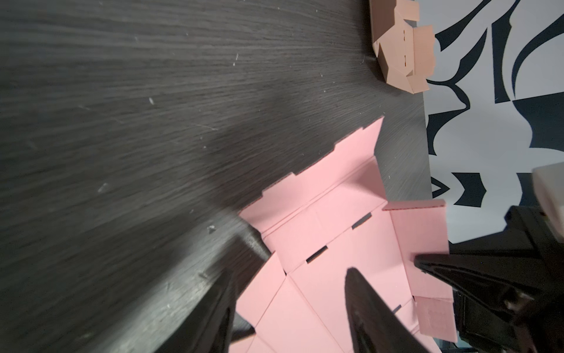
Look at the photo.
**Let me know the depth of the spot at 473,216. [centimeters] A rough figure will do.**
The camera depth at the spot at 473,216 is 57 centimeters.

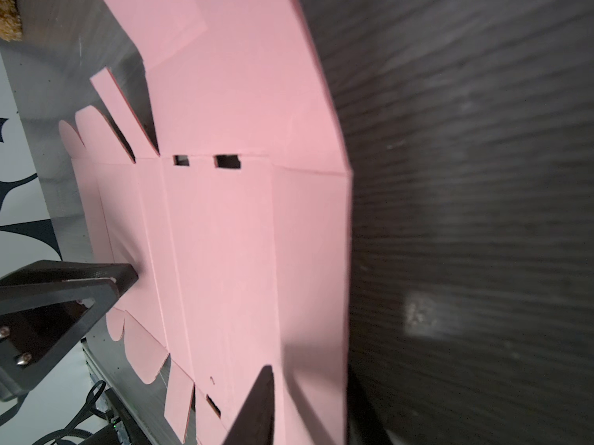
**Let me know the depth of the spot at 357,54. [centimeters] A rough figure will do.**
The camera depth at the spot at 357,54 is 7 centimeters.

